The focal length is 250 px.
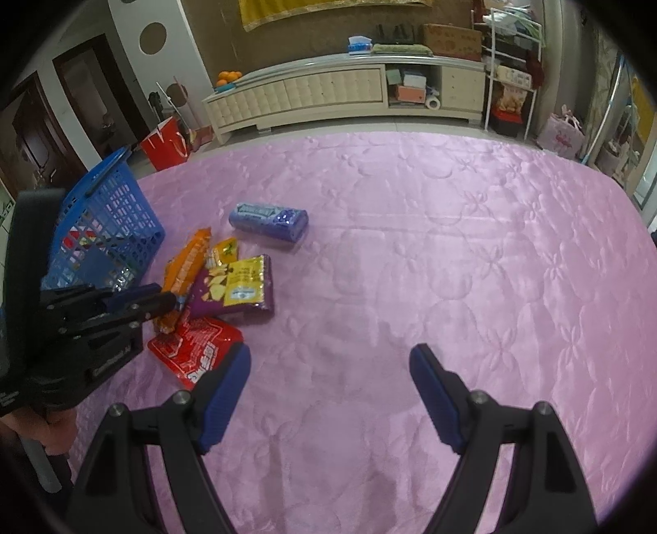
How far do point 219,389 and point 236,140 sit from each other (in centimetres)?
174.6

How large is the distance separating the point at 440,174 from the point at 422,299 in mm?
161

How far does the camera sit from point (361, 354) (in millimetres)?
162

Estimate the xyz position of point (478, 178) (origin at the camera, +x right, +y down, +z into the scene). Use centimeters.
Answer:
(17.2, -11.7, 23.7)

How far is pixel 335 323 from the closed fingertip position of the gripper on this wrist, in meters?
0.048

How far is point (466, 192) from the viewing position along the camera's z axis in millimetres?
228

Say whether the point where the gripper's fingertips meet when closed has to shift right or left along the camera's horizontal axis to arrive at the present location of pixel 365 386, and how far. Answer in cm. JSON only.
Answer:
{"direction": "right", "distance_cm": 2.2}

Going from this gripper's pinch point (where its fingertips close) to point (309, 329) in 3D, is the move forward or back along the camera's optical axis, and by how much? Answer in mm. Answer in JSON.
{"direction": "forward", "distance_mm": 49}

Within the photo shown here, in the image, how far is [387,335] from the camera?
0.167m

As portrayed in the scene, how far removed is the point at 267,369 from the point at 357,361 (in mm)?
63

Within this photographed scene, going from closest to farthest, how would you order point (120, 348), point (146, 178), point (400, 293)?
point (120, 348), point (400, 293), point (146, 178)

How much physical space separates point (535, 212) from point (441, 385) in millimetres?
244

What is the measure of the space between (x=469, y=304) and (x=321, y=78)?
1.427m

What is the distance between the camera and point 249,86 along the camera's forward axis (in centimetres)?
108.8

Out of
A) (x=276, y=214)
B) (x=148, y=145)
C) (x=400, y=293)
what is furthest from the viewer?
(x=148, y=145)

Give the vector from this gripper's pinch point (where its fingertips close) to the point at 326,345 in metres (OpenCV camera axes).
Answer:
(-0.004, 0.009, 0.040)

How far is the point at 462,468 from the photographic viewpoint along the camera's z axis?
45 millimetres

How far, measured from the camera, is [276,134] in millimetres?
1321

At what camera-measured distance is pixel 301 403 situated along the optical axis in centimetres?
15.0

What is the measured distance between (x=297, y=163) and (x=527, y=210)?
0.285m

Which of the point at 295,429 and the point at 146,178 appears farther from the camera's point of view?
the point at 146,178

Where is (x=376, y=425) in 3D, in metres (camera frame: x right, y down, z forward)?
(0.029, 0.091, 0.136)

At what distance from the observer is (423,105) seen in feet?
3.648

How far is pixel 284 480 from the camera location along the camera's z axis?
122 mm

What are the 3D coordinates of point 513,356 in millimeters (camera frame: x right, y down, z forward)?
(131, 55, 138)

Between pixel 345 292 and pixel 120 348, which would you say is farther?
pixel 345 292

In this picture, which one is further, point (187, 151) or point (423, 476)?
point (187, 151)
